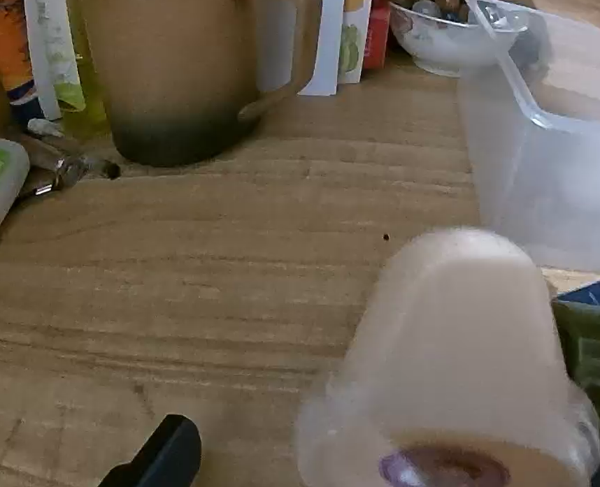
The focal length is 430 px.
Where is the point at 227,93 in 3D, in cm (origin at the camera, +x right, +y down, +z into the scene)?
(-3.6, -7.1, 19.3)

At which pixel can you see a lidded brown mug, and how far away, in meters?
[191,48], 0.167 meters

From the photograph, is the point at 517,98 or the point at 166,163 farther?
the point at 166,163

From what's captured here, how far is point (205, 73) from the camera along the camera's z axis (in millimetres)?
179

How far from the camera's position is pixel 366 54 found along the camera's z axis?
0.841 feet

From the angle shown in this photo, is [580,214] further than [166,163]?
No

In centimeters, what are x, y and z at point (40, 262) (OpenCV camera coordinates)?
(-12.4, 0.5, 17.8)

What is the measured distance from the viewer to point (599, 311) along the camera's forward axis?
10.7 cm

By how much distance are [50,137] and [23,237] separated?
0.09m

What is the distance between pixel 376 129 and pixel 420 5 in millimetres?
97

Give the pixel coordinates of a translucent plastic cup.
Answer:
(453, 390)

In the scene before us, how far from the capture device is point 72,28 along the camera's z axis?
0.630ft

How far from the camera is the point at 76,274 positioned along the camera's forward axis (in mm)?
172

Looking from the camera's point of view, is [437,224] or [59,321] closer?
[59,321]

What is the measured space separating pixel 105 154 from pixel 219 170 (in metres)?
0.07

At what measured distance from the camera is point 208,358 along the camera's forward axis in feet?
0.47

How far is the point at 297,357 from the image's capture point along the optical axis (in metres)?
0.14

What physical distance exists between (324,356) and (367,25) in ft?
0.66

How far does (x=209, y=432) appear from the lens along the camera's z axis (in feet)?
0.41
